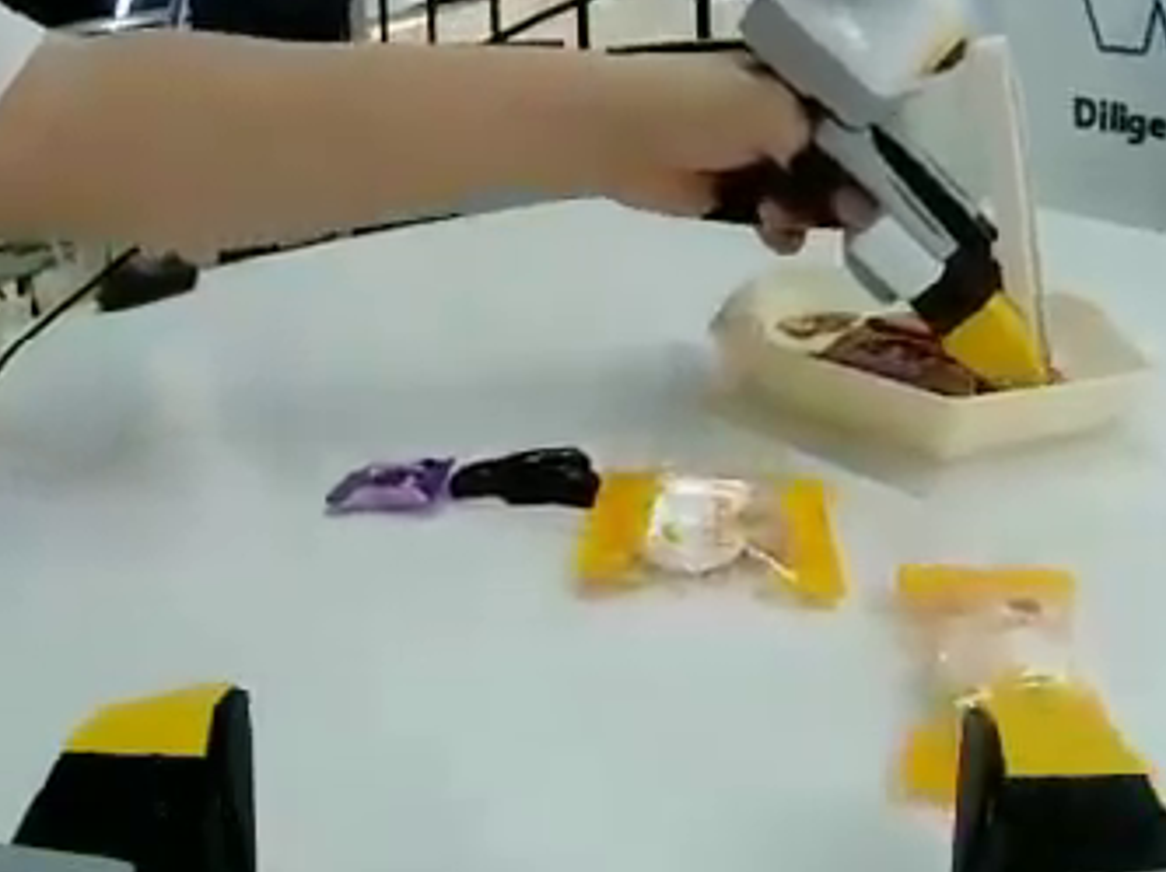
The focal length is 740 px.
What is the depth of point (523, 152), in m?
0.272
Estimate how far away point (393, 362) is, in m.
0.382
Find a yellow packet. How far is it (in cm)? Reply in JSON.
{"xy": [663, 523], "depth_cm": 20.1}
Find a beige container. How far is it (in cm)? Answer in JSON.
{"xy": [772, 365], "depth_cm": 29.1}
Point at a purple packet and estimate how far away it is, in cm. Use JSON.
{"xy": [390, 488], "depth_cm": 24.3}
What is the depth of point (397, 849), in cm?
11.8
